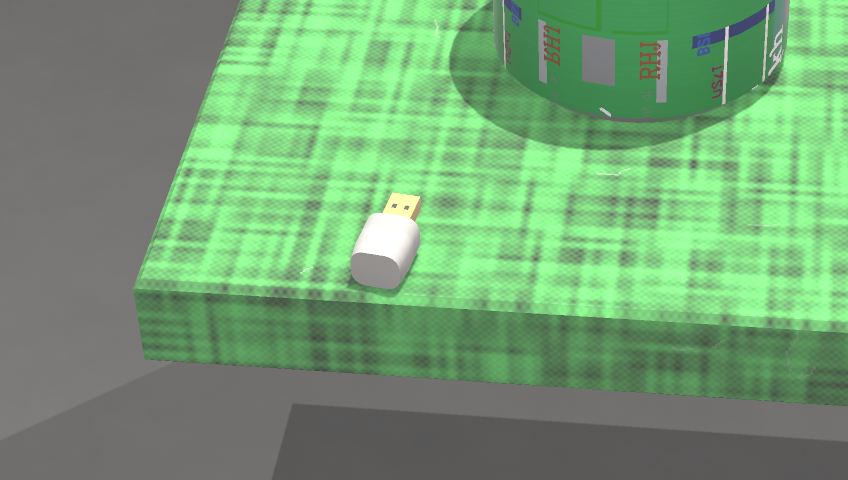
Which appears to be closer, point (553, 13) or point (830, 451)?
point (553, 13)

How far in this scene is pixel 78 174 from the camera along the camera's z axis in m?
1.73

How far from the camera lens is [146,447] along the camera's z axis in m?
1.50

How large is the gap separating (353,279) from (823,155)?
0.463 ft

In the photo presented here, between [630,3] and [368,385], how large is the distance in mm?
913

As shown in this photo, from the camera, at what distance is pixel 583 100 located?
0.67 meters

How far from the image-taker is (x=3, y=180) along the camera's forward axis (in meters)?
1.73

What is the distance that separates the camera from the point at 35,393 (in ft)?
5.07

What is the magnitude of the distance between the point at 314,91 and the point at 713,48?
122 millimetres

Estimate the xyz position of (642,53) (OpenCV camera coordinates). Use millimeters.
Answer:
(62, -53, 653)

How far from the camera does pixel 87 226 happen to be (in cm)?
168.1

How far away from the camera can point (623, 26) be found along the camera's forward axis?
2.126 ft

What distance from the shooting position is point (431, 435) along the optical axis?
1.50 metres

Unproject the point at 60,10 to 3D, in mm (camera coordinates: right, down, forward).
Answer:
(-298, -188, 1903)

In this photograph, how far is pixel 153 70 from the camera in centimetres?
183.0

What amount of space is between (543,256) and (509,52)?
0.08 meters

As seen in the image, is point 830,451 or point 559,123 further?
point 830,451

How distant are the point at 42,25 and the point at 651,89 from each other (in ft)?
4.23

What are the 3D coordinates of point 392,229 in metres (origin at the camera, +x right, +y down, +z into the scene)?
(-0.008, -0.003, 0.623)

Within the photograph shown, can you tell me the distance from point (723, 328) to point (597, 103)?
0.09 meters
